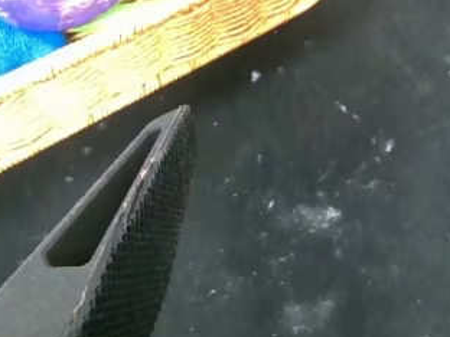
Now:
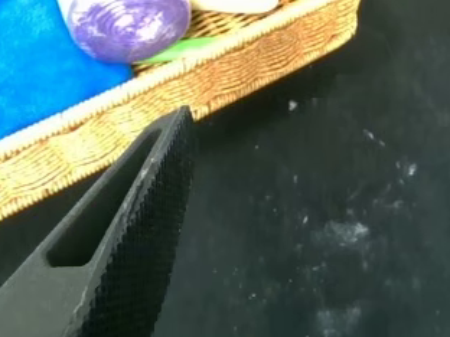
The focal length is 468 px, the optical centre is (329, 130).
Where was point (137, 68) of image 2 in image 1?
[74, 37]
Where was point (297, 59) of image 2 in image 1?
[260, 24]
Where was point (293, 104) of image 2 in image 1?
[256, 74]
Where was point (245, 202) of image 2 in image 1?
[203, 186]
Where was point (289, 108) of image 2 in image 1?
[251, 79]
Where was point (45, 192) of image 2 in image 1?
out of view
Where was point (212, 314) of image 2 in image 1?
[167, 313]
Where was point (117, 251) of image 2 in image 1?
on the gripper
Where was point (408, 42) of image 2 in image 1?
[385, 3]
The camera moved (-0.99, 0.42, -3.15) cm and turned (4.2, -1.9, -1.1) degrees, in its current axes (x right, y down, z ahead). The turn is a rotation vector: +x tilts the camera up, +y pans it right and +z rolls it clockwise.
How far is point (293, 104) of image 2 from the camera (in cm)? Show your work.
Same point in image 1: (256, 74)
Lens distortion: small
Without the rotation = (256, 74) rotated by (-4.2, 1.9, 1.1) degrees = (273, 108)
Disparity in x = 273 - 293 = -20 px
Pixels from centre = 273 - 329 = -56 px
Depth = (focal length * move right - pixels from centre * move ahead) / disparity = (468 * (-0.99) - (-56) * (-3.15)) / (-20) = (-463.32 - 176.4) / (-20) = -639.72 / (-20) = 32.0 cm
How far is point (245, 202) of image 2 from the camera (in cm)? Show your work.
Same point in image 1: (203, 186)
Lens distortion: small
Without the rotation = (203, 186) rotated by (-4.2, 1.9, 1.1) degrees = (217, 218)
Disparity in x = 217 - 245 = -28 px
Pixels from centre = 217 - 329 = -112 px
Depth = (focal length * move right - pixels from centre * move ahead) / disparity = (468 * (-0.99) - (-112) * (-3.15)) / (-28) = (-463.32 - 352.8) / (-28) = -816.12 / (-28) = 29.1 cm
